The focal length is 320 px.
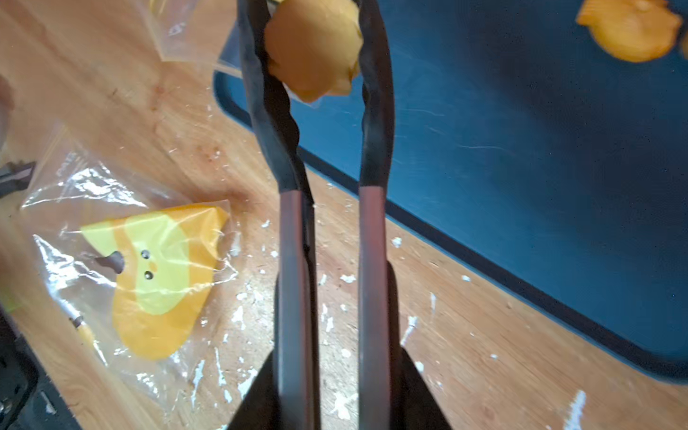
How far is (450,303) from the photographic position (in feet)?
0.734

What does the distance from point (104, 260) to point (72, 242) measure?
1.22 inches

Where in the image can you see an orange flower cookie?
(312, 40)

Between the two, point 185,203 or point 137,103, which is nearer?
point 185,203

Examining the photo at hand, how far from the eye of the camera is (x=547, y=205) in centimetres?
20.3

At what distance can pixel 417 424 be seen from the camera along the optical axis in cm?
7.3

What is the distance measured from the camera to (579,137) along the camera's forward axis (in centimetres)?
19.8

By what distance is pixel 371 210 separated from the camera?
0.268ft

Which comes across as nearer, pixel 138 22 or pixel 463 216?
pixel 463 216

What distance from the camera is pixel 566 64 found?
0.658 ft

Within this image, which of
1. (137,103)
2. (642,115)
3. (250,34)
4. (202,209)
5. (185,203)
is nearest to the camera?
(250,34)

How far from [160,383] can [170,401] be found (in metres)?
0.015

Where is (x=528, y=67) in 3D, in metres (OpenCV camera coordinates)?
(0.123, -0.092, 0.207)

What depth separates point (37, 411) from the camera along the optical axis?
337mm

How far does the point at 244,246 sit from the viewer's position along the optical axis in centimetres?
27.2

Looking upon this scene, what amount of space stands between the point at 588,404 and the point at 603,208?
4.25 inches

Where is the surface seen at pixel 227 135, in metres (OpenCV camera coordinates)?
(-0.106, -0.068, 0.281)

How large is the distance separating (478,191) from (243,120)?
194mm
